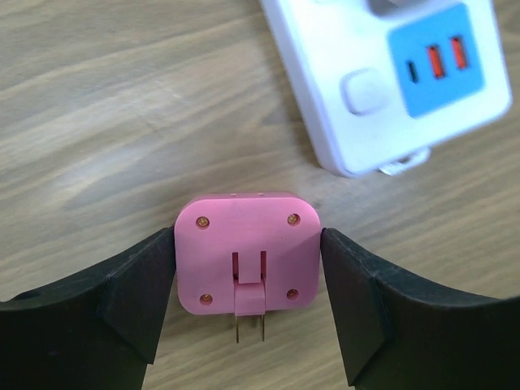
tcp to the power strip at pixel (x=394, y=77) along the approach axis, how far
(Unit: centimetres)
2.9
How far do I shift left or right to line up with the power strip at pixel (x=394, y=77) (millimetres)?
right 56
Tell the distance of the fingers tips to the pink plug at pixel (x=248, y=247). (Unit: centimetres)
1.2
